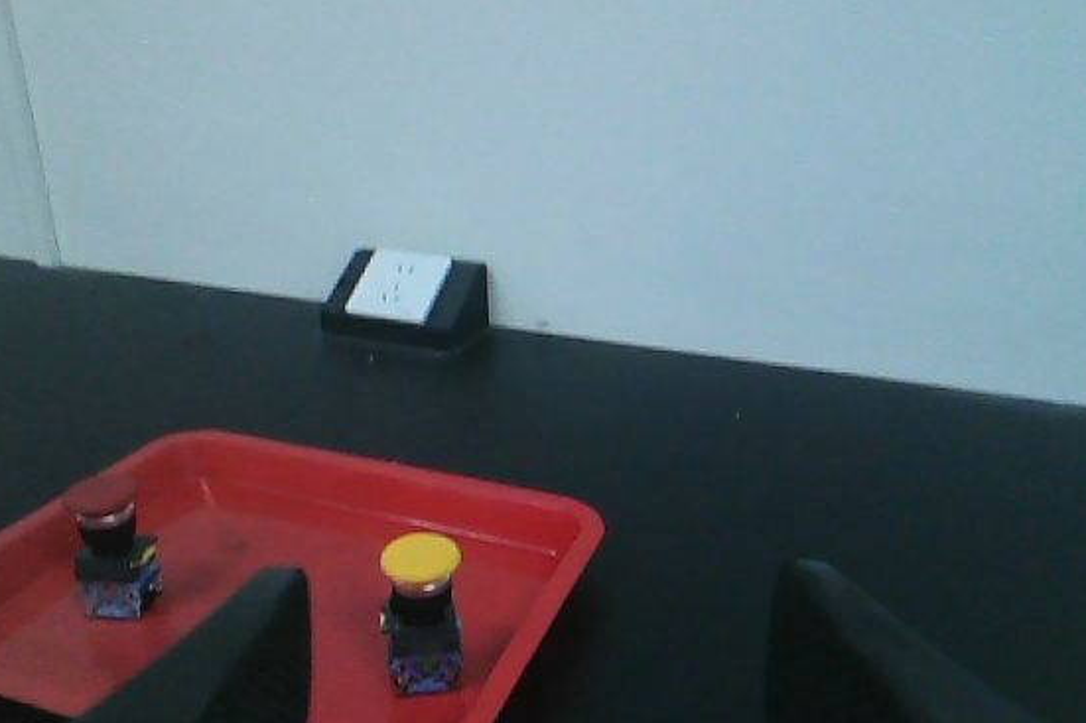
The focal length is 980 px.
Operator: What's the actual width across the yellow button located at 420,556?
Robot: 3.9 cm
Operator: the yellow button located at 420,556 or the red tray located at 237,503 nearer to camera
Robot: the yellow button
